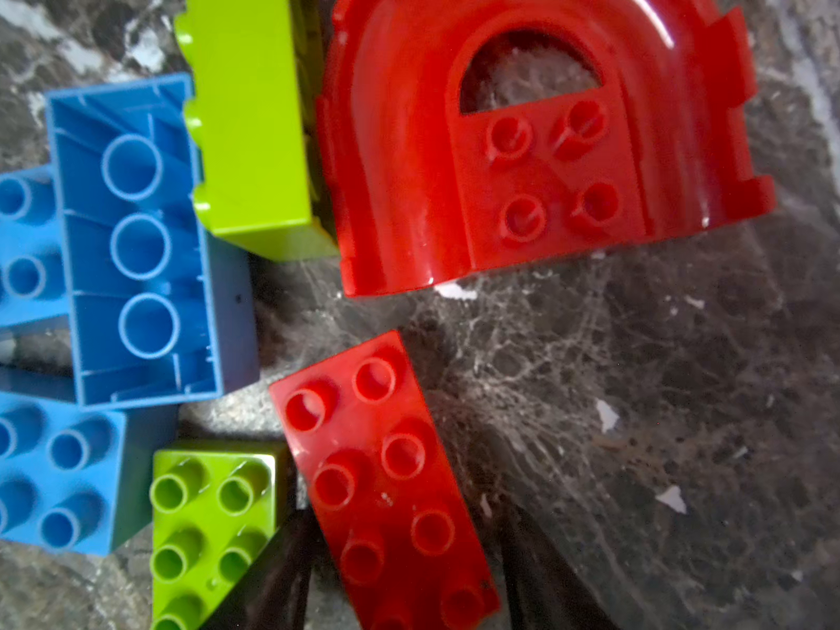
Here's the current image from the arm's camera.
Reading the picture downward from its upper edge, which comes last, the lime green brick located at (221, 484) or the red arch located at (448, 208)? The lime green brick.
In a swap of the lime green brick located at (221, 484) and the red arch located at (448, 208), is the lime green brick located at (221, 484)'s trip across the image toward the left or right? Right.
